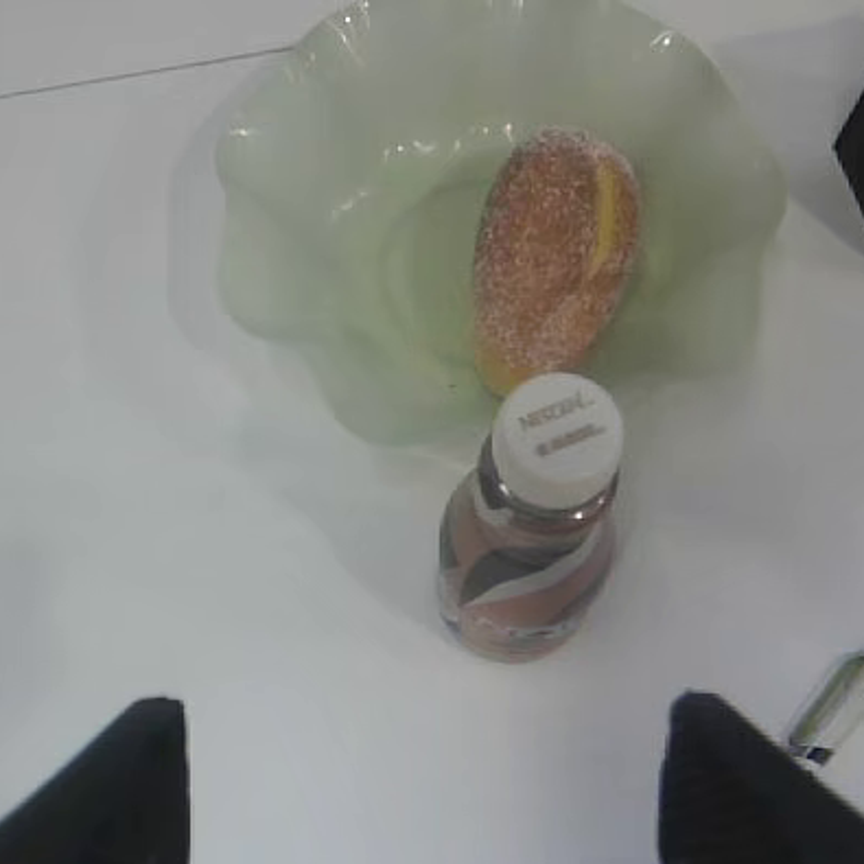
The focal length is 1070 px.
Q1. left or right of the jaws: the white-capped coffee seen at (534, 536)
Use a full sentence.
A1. In the photo, the white-capped coffee seen at (534, 536) is found to the right of the gripper.

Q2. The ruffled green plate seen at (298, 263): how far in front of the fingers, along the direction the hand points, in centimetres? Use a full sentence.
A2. To be level with the ruffled green plate seen at (298, 263), the gripper must still advance 33.9 cm.

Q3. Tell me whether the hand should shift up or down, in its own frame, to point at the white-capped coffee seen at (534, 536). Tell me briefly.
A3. It's down.

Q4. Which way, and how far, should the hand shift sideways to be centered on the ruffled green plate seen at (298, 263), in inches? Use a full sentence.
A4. The arm's lateral step to align the jaws with the ruffled green plate seen at (298, 263) is 1.9 in left.

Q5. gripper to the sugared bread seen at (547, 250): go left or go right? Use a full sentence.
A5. For alignment with the sugared bread seen at (547, 250), the direction of travel is right.

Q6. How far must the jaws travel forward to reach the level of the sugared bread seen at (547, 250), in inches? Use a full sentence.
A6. The fingertips would come level with the sugared bread seen at (547, 250) after a forward move of 11.8 in.

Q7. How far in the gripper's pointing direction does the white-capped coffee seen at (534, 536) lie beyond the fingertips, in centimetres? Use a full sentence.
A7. Along where the gripper points, the separation between its tips and the white-capped coffee seen at (534, 536) is 16.4 cm.

